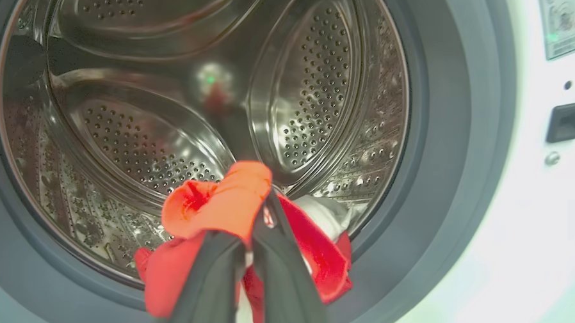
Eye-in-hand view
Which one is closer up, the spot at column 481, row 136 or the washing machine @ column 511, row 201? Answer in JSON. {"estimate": "spot at column 481, row 136"}
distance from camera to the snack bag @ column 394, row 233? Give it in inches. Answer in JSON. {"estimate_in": null}
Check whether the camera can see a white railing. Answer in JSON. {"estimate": false}
